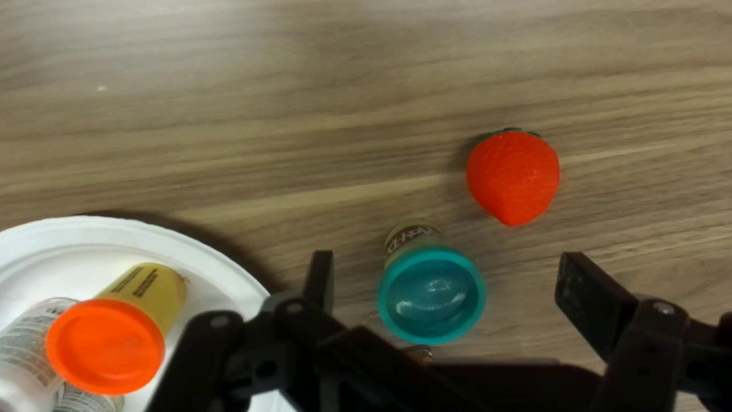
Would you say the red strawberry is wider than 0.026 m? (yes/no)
Yes
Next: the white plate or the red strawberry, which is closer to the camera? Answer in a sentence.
Comparing the white plate with the red strawberry, the nearer to the camera is the red strawberry.
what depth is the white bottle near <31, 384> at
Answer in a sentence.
The image puts the white bottle near <31, 384> at a depth of 0.201 m.
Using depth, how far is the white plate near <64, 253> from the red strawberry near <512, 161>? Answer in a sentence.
The vector from the white plate near <64, 253> to the red strawberry near <512, 161> has a length of 0.237 m.
